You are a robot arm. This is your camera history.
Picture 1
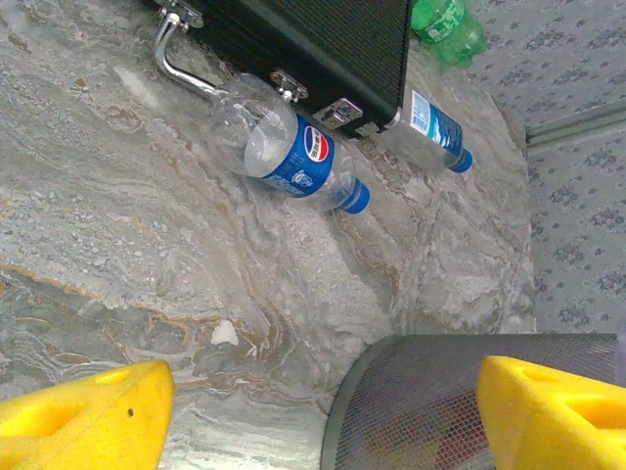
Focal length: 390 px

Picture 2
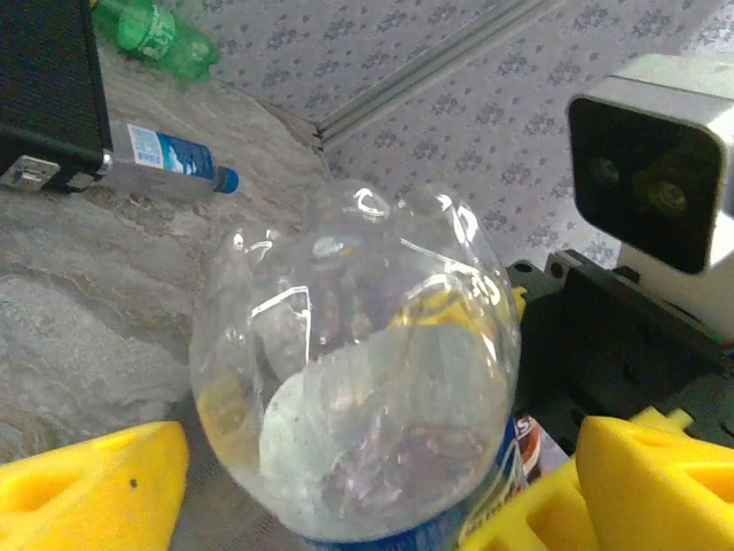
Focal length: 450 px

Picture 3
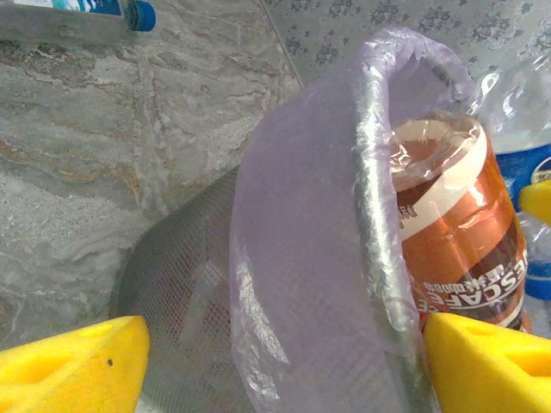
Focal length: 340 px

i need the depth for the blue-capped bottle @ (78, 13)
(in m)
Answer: Its depth is about 0.300 m.
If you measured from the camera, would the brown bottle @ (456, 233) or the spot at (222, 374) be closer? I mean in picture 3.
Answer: the brown bottle @ (456, 233)
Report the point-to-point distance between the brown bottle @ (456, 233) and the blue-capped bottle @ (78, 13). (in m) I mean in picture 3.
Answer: About 0.353 m.
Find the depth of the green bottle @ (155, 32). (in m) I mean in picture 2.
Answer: 0.487 m or so.
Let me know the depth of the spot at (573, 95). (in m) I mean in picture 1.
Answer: Maybe 0.670 m.
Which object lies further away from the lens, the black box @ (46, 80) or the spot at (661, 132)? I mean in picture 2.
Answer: That's the black box @ (46, 80).
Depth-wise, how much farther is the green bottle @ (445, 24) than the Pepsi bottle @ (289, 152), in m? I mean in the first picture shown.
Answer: Around 0.204 m deeper.
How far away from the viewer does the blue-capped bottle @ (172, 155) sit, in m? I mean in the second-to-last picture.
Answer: Somewhere near 0.435 m.
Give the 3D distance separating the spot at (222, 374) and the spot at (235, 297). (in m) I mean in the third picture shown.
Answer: The distance is about 0.078 m.
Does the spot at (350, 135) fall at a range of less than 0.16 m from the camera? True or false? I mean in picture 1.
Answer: False
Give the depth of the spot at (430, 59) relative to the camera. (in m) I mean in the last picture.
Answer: Looks like 0.202 m.
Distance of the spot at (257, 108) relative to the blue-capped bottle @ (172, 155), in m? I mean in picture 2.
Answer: That's roughly 0.310 m.
